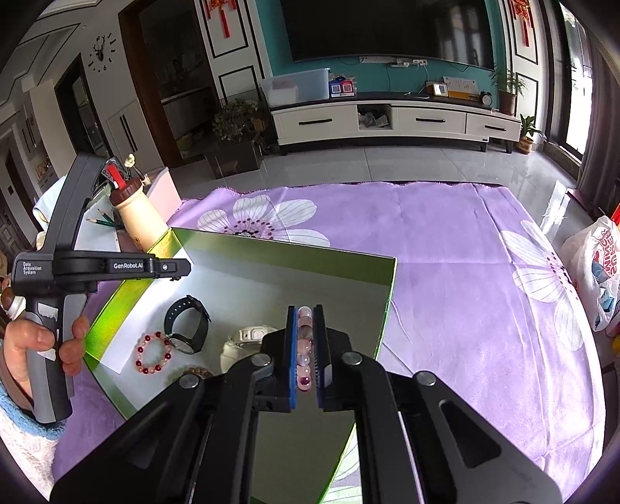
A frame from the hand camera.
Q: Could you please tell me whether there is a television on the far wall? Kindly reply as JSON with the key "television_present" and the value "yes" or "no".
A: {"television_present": "yes"}
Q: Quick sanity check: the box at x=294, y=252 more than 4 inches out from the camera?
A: Yes
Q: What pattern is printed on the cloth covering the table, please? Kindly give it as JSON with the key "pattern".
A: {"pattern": "large white flowers"}
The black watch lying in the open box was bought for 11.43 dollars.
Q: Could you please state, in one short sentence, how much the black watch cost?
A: The black watch cost 11.43 dollars.
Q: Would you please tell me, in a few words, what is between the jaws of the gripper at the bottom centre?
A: A pink beaded bracelet
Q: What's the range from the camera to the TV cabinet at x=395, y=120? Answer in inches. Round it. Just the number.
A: 56
